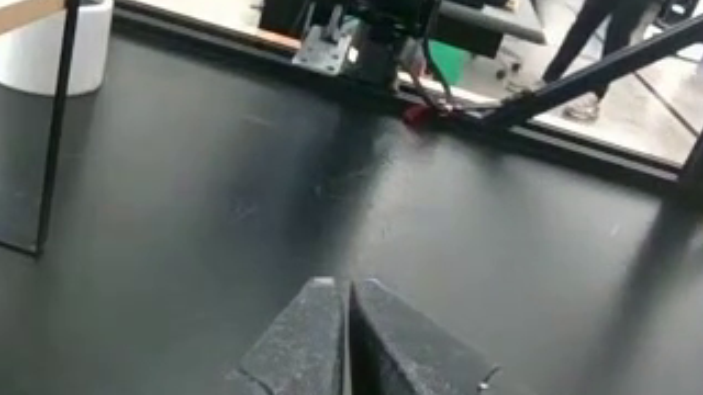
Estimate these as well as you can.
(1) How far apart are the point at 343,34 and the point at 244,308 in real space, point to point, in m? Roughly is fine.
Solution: 0.58 m
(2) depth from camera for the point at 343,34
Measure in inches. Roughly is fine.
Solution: 36 in
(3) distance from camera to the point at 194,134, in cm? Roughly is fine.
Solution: 58 cm
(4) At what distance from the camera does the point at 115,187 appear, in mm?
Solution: 463 mm
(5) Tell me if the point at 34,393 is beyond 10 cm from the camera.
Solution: yep
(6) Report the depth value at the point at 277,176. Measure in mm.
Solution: 551 mm
